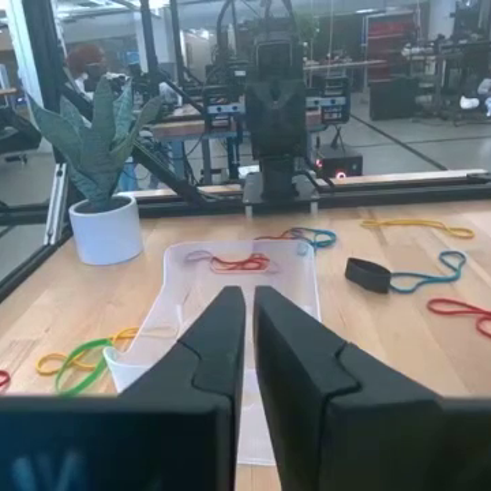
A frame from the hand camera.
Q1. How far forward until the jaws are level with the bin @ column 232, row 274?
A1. The bin @ column 232, row 274: 40.4 centimetres.

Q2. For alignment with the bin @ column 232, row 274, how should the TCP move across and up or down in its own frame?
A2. Shift 2.6 centimetres to the right and 17.3 centimetres down.

